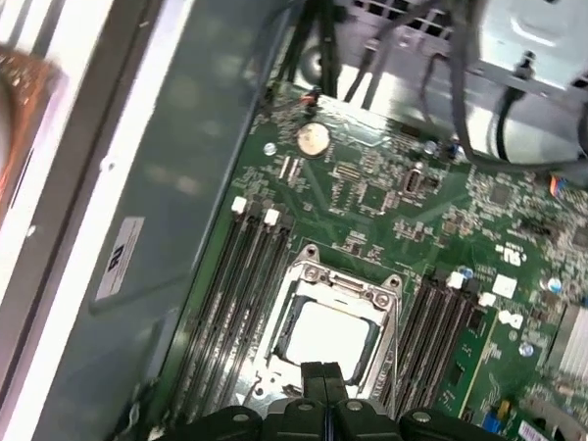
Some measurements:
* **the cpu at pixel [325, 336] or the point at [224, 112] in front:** the point at [224, 112]
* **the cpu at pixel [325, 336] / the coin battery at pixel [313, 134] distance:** 12.3 centimetres
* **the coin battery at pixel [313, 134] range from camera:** 24.0 centimetres
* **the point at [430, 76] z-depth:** 25.9 centimetres
